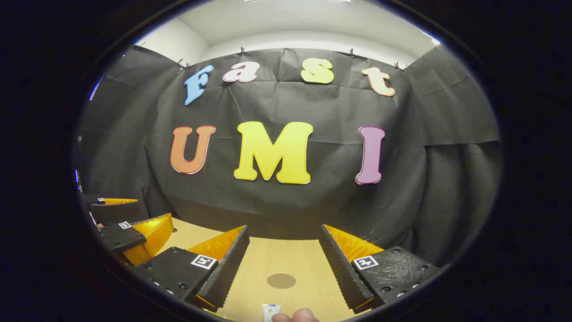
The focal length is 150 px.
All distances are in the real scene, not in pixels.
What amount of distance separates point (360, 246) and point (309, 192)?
0.530 meters

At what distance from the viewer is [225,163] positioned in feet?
2.094

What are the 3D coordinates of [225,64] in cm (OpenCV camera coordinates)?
(-41.9, -77.6, 66.1)

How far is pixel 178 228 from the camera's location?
51.0 centimetres

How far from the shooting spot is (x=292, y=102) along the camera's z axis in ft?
2.135

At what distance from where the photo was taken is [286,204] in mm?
610

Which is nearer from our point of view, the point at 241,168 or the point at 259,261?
the point at 259,261

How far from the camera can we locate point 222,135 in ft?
2.122

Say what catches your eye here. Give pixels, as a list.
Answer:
- toothpaste [270,311]
- round coaster [281,281]

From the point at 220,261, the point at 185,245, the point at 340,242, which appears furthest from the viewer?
the point at 185,245

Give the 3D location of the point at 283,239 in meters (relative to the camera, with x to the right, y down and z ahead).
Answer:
(-0.019, 0.413, 0.621)

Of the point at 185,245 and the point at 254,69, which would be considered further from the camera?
the point at 254,69

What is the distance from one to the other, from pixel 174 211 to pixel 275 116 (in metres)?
0.839

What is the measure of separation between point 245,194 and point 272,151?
0.253 m

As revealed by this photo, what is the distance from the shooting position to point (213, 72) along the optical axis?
0.649 metres

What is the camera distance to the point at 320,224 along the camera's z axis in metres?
0.619

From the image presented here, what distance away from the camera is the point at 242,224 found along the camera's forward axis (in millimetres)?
610

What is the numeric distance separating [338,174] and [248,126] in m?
0.492
